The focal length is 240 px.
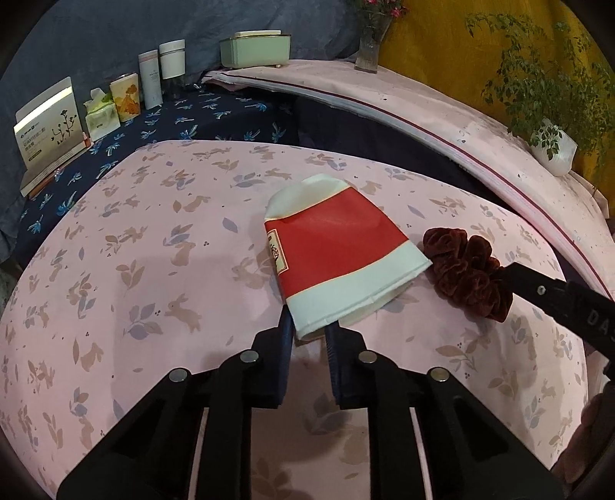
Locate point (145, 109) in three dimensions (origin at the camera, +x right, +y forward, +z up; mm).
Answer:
(-484, 488, 416)

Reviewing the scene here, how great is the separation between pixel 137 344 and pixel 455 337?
0.669ft

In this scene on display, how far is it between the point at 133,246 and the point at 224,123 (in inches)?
14.52

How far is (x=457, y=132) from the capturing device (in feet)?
0.903

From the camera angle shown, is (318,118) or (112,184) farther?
(318,118)

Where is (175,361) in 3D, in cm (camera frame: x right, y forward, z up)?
(-7.4, 10.6, -6.2)

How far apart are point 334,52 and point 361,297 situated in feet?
3.742

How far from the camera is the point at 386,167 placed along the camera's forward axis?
25.0cm

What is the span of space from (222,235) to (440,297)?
166mm

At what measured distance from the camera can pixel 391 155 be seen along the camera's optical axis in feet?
1.303

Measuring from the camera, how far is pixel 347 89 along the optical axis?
0.353 m

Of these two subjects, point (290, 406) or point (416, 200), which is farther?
point (416, 200)

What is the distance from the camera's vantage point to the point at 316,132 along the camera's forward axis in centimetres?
58.4

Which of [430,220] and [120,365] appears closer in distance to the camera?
[120,365]

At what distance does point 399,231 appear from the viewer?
13.5cm

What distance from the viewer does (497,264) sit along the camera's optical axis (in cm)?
14.1

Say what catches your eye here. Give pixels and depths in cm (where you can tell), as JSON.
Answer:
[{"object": "pink headboard ledge", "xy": [423, 108]}, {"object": "green box", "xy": [254, 48]}, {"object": "printed cup", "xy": [125, 98]}, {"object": "tissue pack", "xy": [100, 115]}, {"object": "scrunchie", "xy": [465, 269], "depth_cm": 13.8}, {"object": "potted plant", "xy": [554, 148]}]

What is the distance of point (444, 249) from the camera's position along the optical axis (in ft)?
0.472
